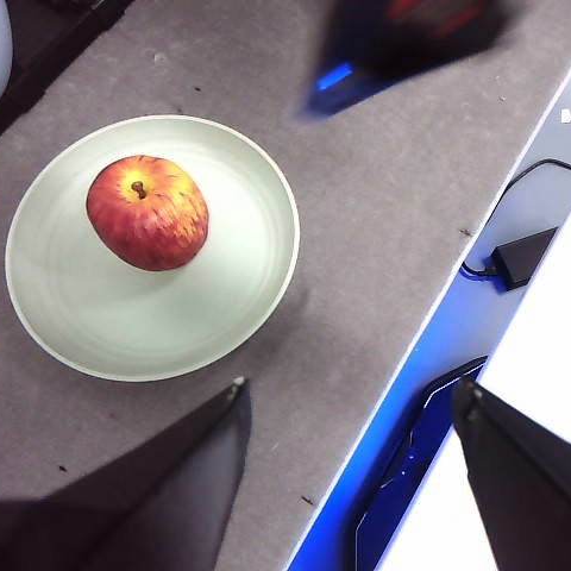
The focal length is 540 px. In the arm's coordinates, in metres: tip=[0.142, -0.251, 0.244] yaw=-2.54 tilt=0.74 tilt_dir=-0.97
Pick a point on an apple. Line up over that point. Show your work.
Apple: at (145, 207)
Where the gripper would land: (357, 464)
Error right in the image: about -0.128 m
Error up in the image: about 0.146 m
Image right, in the arm's axes = (cos(yaw), sin(yaw)) = (cos(-2.54), sin(-2.54)) = (-0.824, -0.566)
Image up, in the arm's axes = (-sin(yaw), cos(yaw)) = (0.566, -0.824)
Move = error right * image right + error up * image up = -0.128 * (-0.824, -0.566) + 0.146 * (0.566, -0.824) = (0.188, -0.048) m
New position = tip + move = (0.142, -0.251) + (0.188, -0.048) = (0.330, -0.299) m
Length of the move = sqrt(0.188^2 + (-0.048)^2) = 0.194 m
Lined up to begin with (within 0.02 m)? 0.194 >= 0.02, so no
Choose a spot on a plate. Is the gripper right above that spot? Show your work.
Plate: at (119, 321)
Where the gripper would land: (357, 464)
Error right in the image: about -0.164 m
Error up in the image: about 0.095 m
Image right, in the arm's axes = (cos(yaw), sin(yaw)) = (cos(-2.54), sin(-2.54)) = (-0.824, -0.566)
Image up, in the arm's axes = (-sin(yaw), cos(yaw)) = (0.566, -0.824)
Move = error right * image right + error up * image up = -0.164 * (-0.824, -0.566) + 0.095 * (0.566, -0.824) = (0.189, 0.015) m
New position = tip + move = (0.142, -0.251) + (0.189, 0.015) = (0.331, -0.236) m
Length of the move = sqrt(0.189^2 + 0.015^2) = 0.190 m
Lined up (within 0.02 m)? 0.190 >= 0.02, so no
